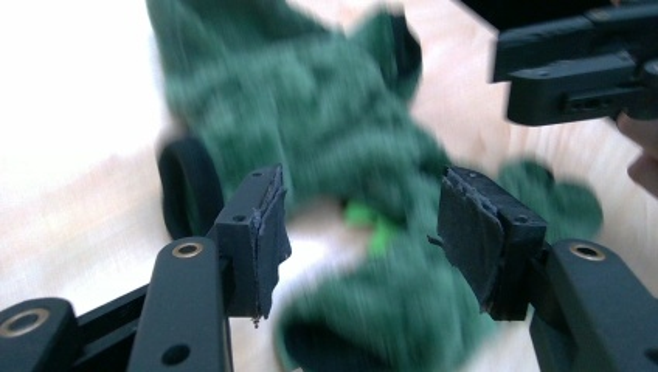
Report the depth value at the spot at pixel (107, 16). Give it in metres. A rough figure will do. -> Close to 0.20 metres.
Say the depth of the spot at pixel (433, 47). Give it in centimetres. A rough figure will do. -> I'd estimate 32 centimetres.
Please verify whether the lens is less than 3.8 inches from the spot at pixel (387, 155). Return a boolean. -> False
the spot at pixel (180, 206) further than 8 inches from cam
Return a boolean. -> False
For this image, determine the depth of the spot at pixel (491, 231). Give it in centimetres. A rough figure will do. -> Its depth is about 8 centimetres.
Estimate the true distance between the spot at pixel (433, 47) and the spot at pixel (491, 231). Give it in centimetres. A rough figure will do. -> Best guess: 29 centimetres.
